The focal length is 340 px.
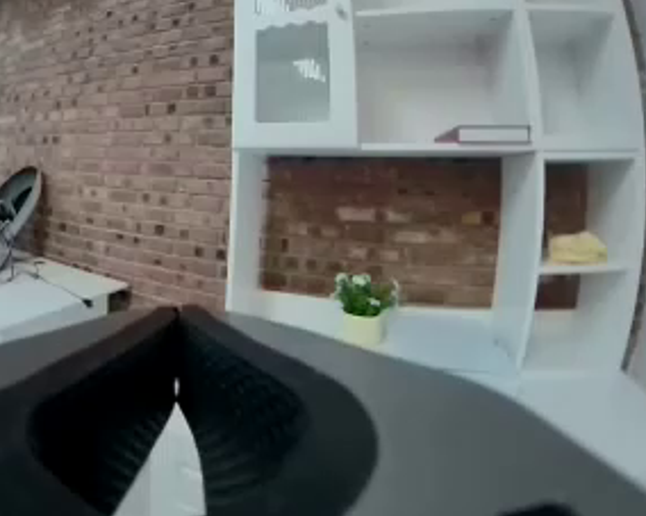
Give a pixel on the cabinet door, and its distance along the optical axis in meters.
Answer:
(294,32), 0.730 meters

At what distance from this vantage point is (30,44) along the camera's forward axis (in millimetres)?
1083

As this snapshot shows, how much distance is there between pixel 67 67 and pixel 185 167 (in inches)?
33.07

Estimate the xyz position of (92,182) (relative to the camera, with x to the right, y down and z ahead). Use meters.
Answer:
(-0.949, -0.270, 1.203)

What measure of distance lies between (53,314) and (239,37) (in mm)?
1000

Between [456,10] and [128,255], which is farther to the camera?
[128,255]

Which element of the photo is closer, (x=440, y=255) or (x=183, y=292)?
(x=440, y=255)

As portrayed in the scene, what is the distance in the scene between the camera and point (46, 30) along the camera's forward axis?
1060mm

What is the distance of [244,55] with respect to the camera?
0.743 m

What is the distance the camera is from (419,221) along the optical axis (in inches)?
43.78

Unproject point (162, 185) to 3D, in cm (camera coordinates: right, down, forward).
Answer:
(-58.3, -25.1, 117.2)

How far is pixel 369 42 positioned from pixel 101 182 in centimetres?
115.7

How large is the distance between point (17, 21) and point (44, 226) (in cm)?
124.8

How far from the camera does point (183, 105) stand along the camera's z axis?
1.096m

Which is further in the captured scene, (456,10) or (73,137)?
(73,137)

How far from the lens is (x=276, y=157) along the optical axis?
43.60 inches

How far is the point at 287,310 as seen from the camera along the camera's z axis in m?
1.113

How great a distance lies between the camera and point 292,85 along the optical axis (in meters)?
0.760
